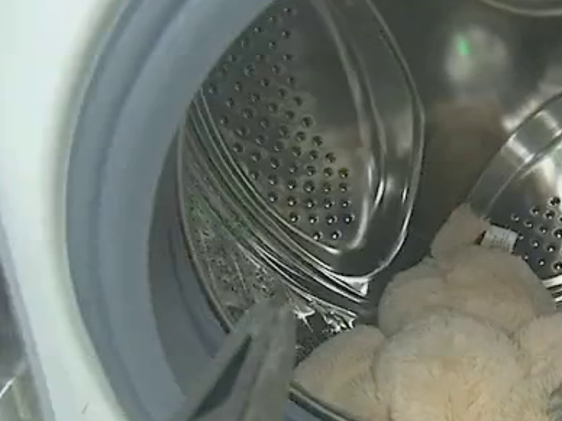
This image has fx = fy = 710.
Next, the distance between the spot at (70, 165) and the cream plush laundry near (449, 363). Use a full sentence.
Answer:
As the crow flies, the spot at (70, 165) to the cream plush laundry near (449, 363) is 27 centimetres.
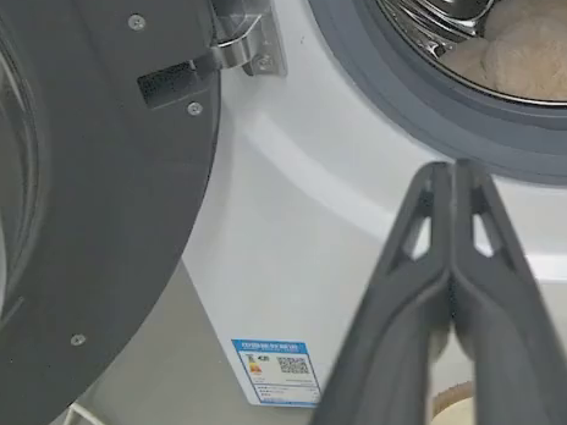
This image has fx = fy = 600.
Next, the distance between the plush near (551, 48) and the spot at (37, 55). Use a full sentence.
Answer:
As the crow flies, the plush near (551, 48) to the spot at (37, 55) is 38 centimetres.
